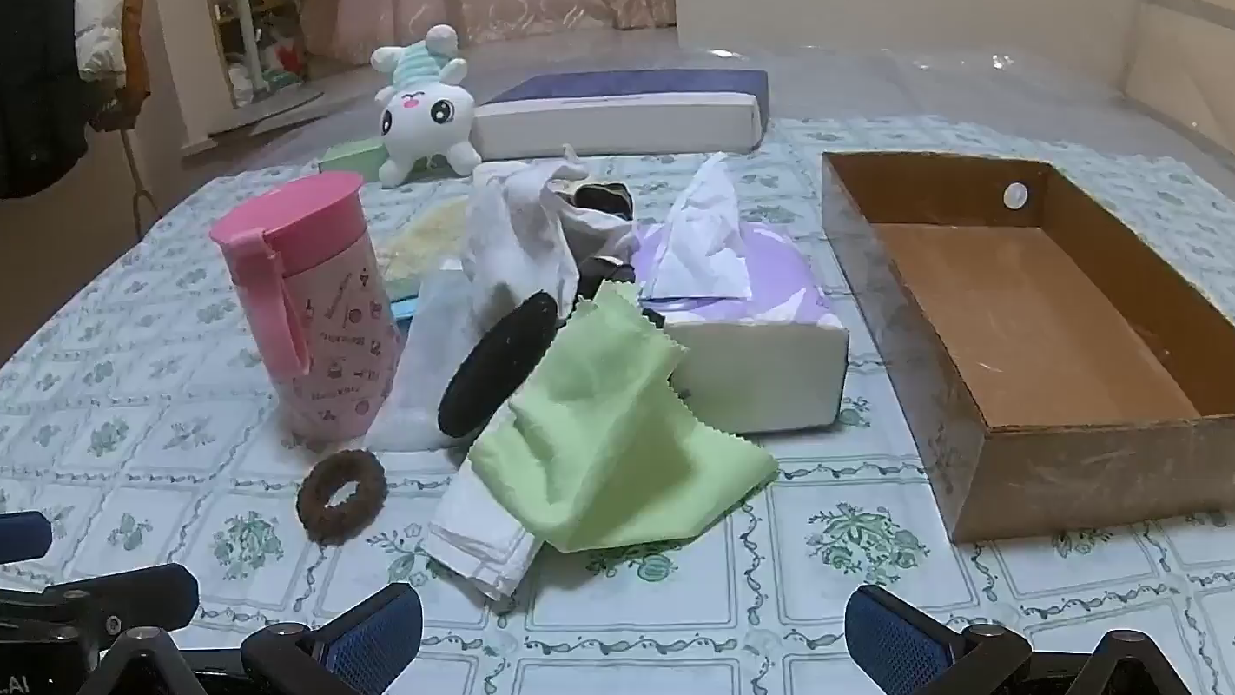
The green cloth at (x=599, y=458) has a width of 8 cm.
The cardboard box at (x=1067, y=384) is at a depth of 32 cm.
